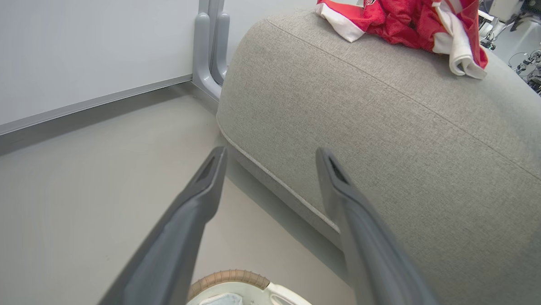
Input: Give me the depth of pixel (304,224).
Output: Close to 46.9cm.
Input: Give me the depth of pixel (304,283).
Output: Close to 39.4cm.
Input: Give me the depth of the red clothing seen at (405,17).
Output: Close to 26.1cm.
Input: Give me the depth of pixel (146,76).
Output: Close to 49.2cm.
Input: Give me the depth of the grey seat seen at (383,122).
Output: Close to 25.4cm.
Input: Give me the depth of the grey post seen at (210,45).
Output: Close to 58.0cm.
